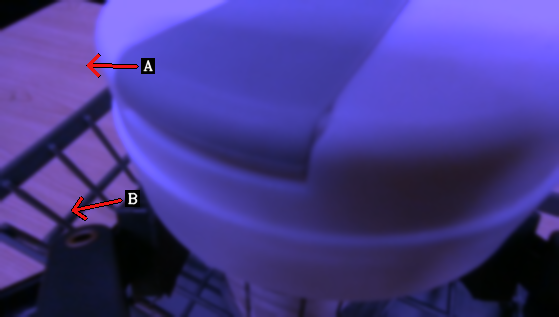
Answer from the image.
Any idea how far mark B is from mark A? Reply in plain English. Around 258 millimetres.
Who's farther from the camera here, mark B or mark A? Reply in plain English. Mark A is farther.
